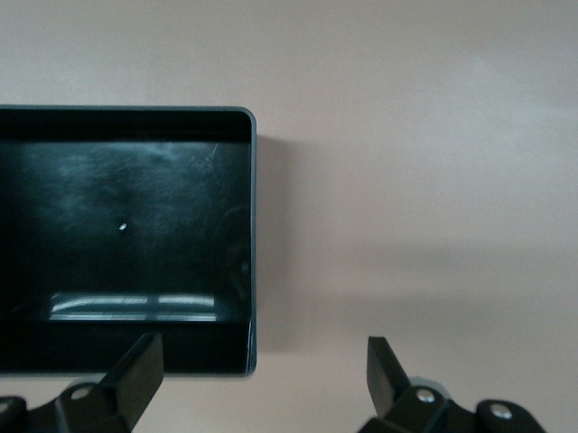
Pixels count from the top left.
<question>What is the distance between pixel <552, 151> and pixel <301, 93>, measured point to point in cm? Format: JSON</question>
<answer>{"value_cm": 29.3}</answer>
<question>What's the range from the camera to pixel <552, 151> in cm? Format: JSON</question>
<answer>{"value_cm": 39.4}</answer>
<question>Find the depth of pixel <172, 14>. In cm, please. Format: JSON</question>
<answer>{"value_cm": 36.9}</answer>
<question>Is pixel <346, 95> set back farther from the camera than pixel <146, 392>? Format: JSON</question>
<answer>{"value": true}</answer>
